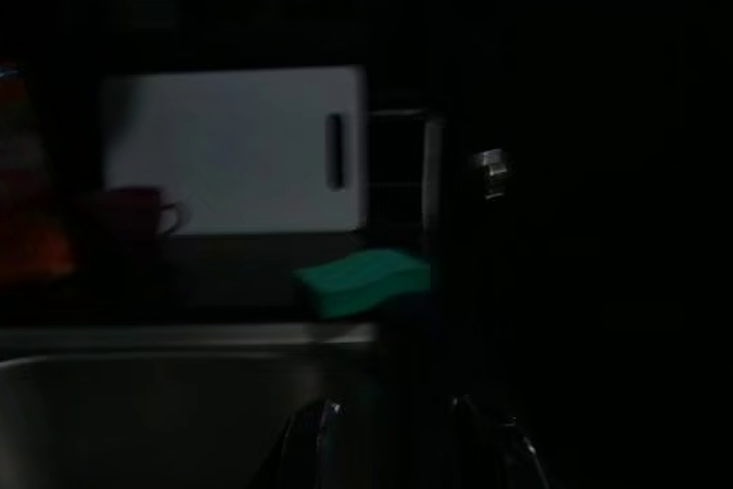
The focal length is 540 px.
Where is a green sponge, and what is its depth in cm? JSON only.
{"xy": [349, 285], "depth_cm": 44.3}
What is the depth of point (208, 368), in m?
0.46
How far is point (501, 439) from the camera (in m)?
0.09
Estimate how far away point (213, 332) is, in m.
0.45
